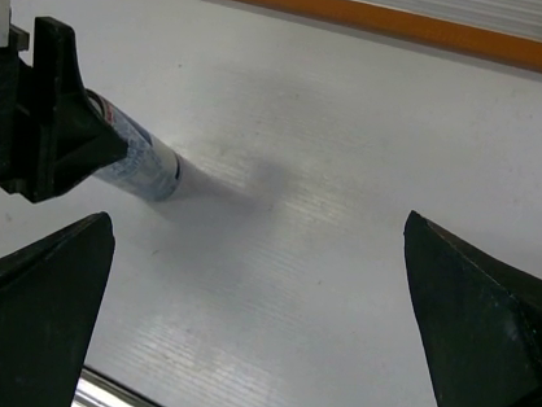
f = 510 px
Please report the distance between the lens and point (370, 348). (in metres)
The camera sees point (370, 348) at a depth of 0.391 m.
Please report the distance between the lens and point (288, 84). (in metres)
The camera sees point (288, 84) at a depth of 0.454 m.
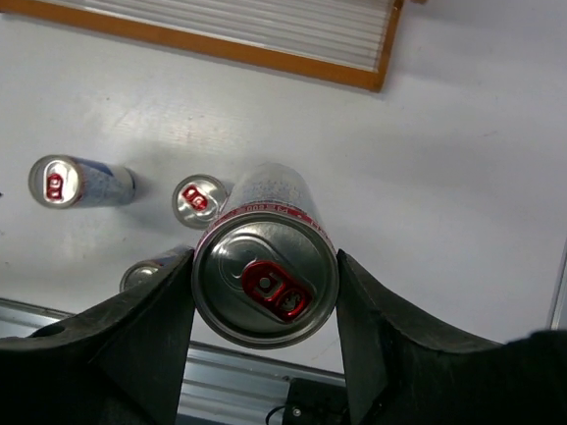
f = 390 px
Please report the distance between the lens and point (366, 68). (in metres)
The camera sees point (366, 68) at a depth of 0.476 m.
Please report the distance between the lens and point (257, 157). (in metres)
The camera sees point (257, 157) at a depth of 0.483 m.
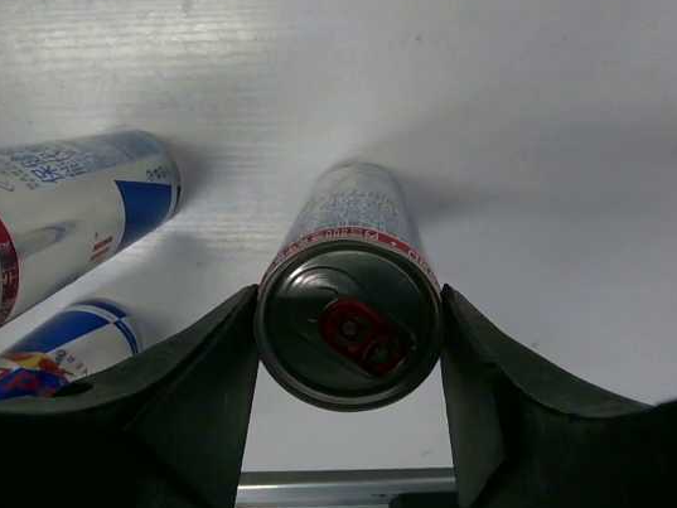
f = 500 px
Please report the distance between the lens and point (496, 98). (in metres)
The camera sees point (496, 98) at a depth of 0.236 m.
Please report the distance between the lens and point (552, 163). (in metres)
The camera sees point (552, 163) at a depth of 0.244 m.
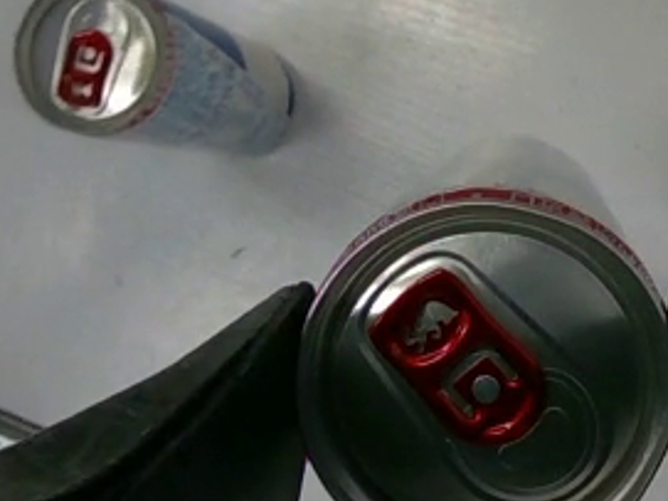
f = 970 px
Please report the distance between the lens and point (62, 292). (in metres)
The camera sees point (62, 292) at a depth of 0.483 m.
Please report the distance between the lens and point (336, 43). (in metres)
The camera sees point (336, 43) at a depth of 0.441 m.
